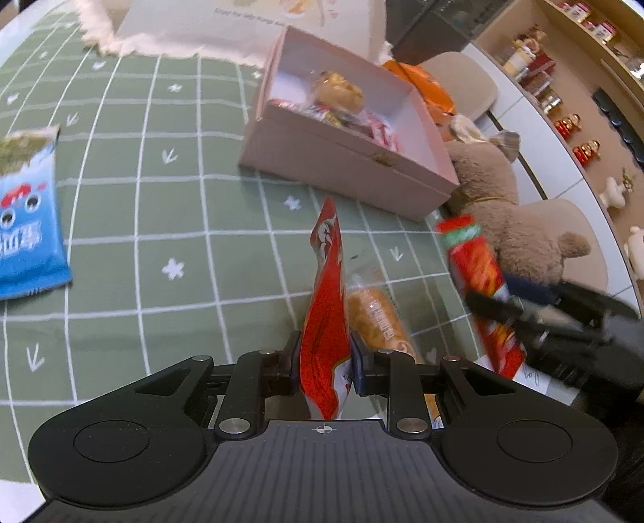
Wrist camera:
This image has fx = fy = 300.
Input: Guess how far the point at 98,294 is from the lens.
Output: 144 millimeters
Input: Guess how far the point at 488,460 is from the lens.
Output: 44 millimeters
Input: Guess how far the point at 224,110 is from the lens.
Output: 258 millimeters
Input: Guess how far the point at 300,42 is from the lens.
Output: 292 millimeters
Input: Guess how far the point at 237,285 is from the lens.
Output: 194 millimeters
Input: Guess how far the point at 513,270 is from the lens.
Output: 251 millimeters
